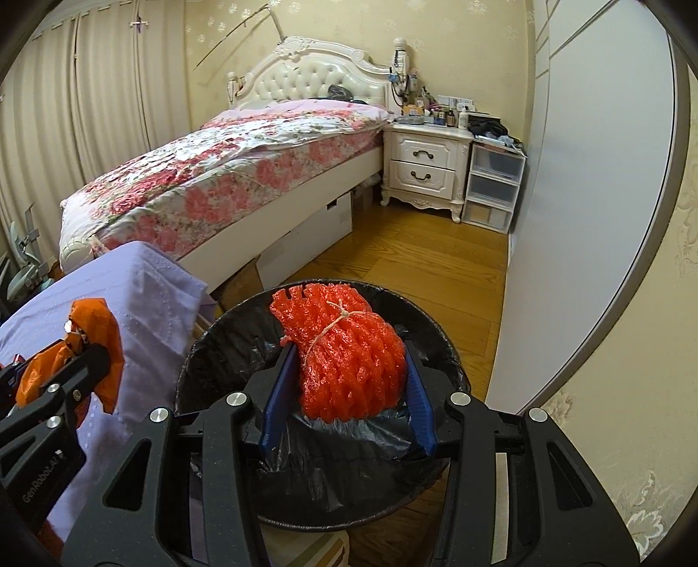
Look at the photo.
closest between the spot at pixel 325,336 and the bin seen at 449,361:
the spot at pixel 325,336
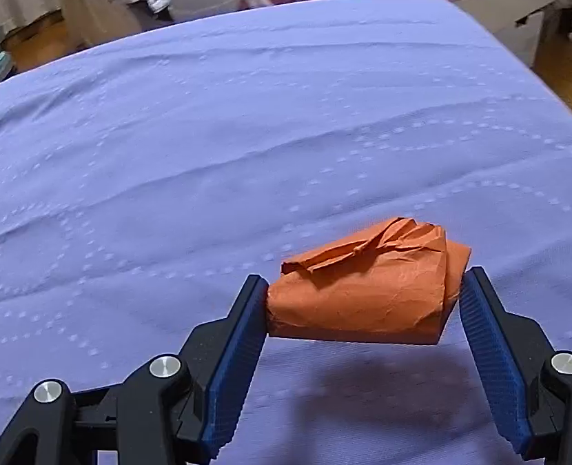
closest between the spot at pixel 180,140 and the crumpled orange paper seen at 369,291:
the crumpled orange paper seen at 369,291
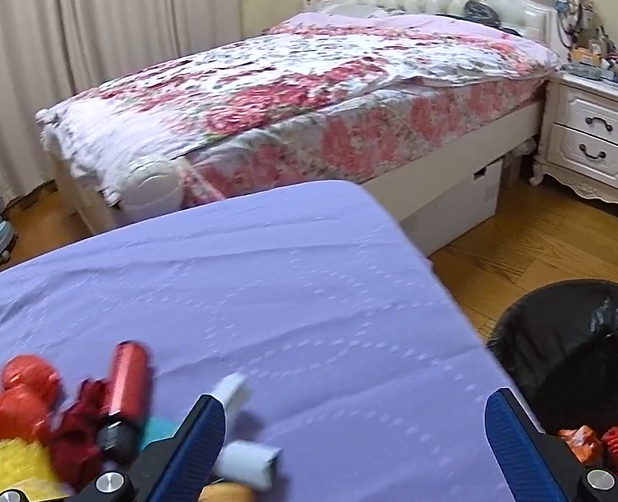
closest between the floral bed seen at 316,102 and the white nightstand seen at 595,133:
the floral bed
